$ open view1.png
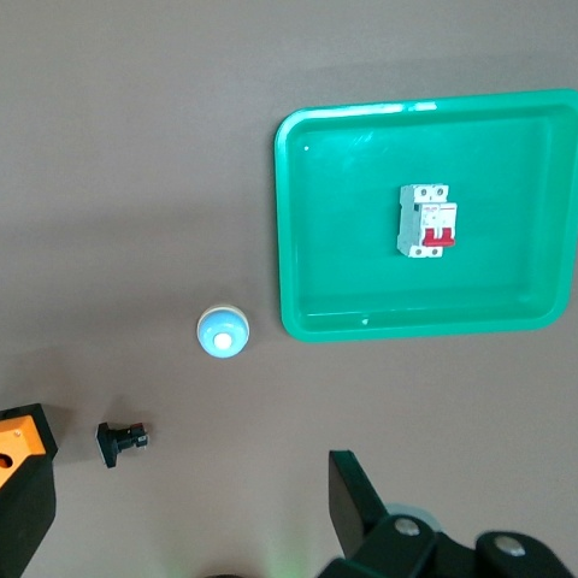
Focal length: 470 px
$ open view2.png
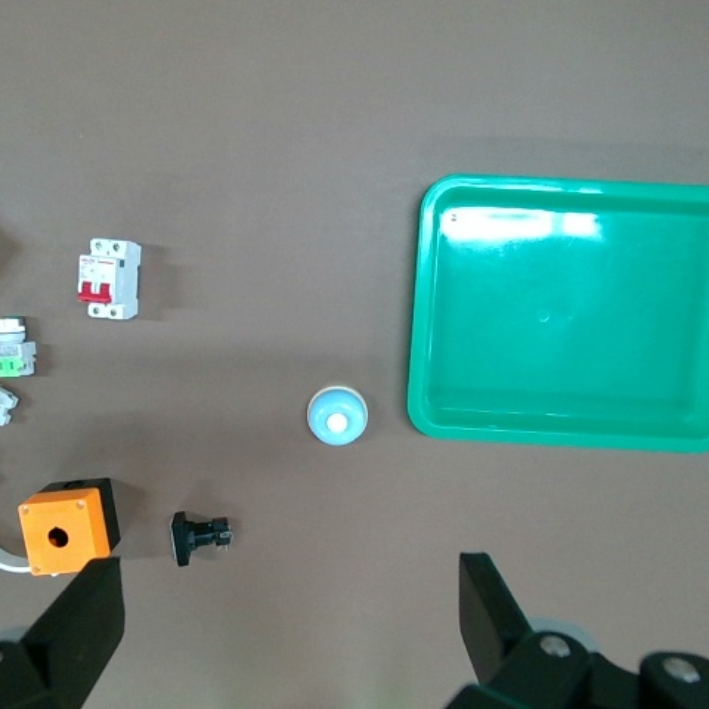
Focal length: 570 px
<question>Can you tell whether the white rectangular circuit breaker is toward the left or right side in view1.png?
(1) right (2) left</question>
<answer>(1) right</answer>
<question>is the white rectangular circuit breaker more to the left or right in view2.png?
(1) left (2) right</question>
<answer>(1) left</answer>
